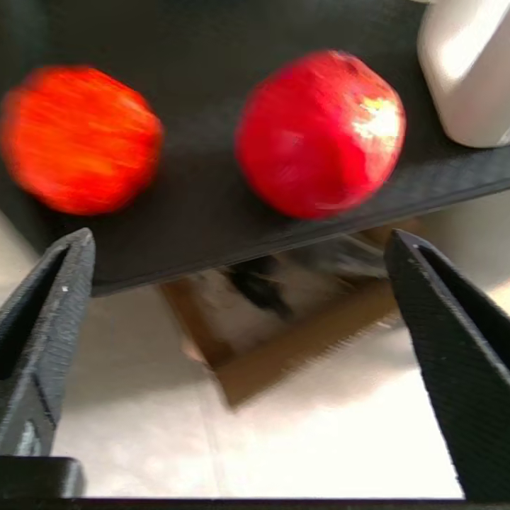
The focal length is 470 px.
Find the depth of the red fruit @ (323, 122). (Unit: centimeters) 21.4 centimeters
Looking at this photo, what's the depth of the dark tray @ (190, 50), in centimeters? 33.2 centimeters
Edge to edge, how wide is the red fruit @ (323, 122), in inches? 3.2 inches
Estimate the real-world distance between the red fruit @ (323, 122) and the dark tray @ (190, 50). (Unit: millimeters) 159 millimeters
